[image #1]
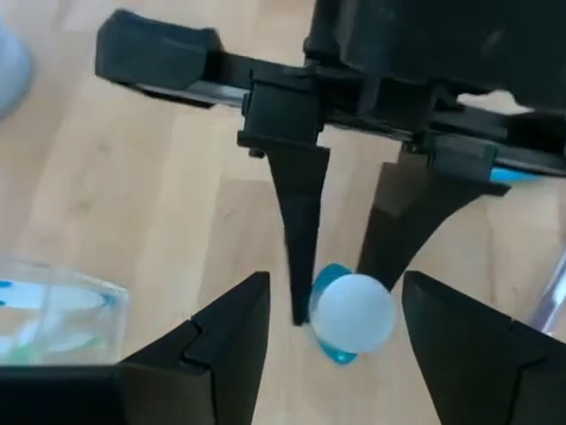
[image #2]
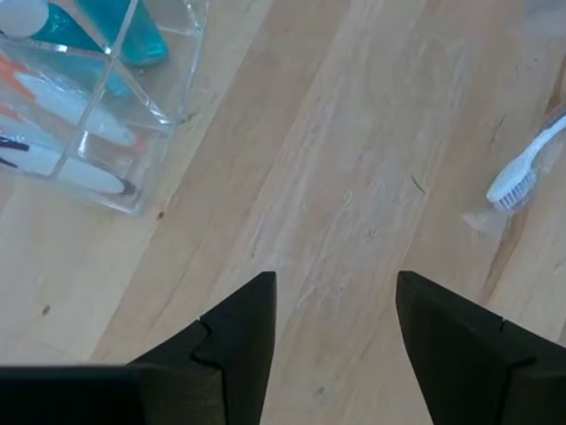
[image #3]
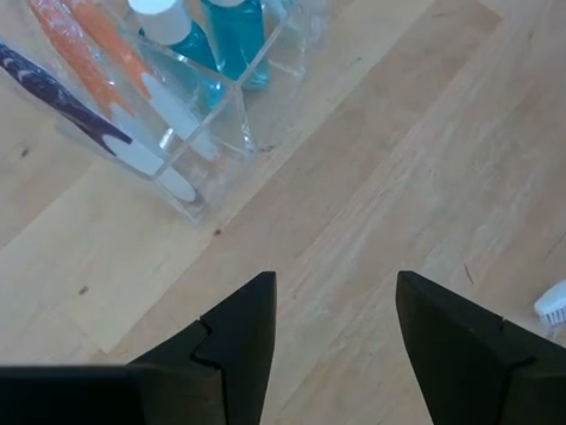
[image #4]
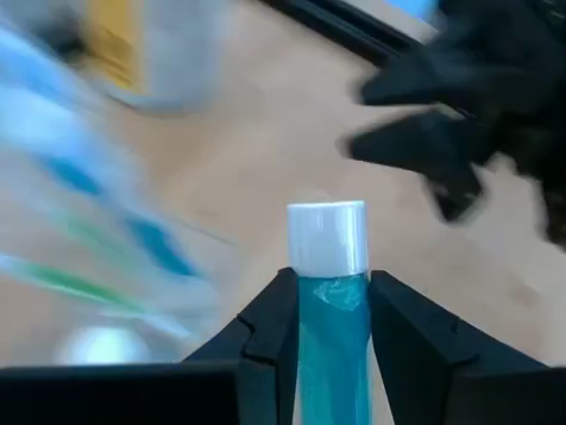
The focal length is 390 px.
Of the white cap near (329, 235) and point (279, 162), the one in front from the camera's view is the white cap near (329, 235).
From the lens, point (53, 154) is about 30.2cm away.
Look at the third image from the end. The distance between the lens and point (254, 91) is 24.4cm.
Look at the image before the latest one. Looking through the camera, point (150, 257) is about 23.3cm away.
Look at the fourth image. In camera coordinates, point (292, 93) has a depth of 41.5cm.
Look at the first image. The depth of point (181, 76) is 11.3cm.
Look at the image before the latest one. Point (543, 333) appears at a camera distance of 21.5cm.
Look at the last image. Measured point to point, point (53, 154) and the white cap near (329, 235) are 28.0cm apart.
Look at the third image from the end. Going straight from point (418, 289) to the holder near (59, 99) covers 18.6cm.
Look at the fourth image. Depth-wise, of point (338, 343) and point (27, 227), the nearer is point (338, 343).
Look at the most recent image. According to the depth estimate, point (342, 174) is 36.3cm from the camera.
